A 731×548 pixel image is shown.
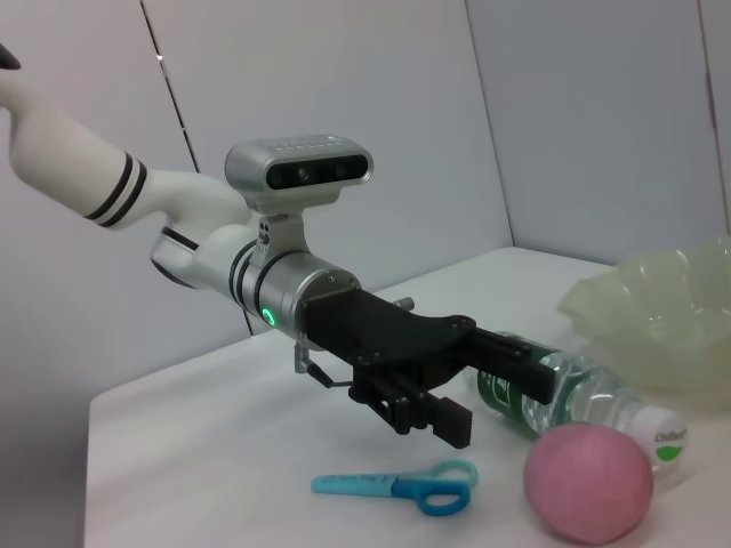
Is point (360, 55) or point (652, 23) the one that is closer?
point (652, 23)

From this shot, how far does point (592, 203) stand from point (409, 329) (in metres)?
0.48

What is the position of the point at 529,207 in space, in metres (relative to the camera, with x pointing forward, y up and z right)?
(0.948, 0.093, 0.214)

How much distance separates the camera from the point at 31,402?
81.3 centimetres

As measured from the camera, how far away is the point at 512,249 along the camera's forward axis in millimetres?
991

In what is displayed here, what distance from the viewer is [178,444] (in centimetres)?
63.2

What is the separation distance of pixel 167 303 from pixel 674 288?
22.48 inches

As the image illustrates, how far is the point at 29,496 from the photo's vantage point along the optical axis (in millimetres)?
829

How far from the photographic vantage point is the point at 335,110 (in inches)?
35.20

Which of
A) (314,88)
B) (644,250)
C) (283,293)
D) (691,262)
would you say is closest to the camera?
(283,293)

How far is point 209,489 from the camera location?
537 millimetres

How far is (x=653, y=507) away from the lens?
39.0cm

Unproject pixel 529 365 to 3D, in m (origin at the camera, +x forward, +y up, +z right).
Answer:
(0.390, -0.051, 0.088)

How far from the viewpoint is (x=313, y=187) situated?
44.5 cm

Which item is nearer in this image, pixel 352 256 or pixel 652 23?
pixel 652 23

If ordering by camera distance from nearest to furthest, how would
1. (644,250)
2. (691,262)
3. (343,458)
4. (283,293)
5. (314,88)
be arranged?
(283,293) < (343,458) < (691,262) < (644,250) < (314,88)

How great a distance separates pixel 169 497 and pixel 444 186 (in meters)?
0.58

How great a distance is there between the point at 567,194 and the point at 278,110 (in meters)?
0.37

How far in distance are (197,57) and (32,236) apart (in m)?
0.28

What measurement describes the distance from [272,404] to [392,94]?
461mm

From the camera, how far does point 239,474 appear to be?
0.55 meters

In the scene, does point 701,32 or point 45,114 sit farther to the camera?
point 701,32

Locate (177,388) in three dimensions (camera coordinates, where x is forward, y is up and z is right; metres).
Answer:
(0.776, -0.127, -0.218)
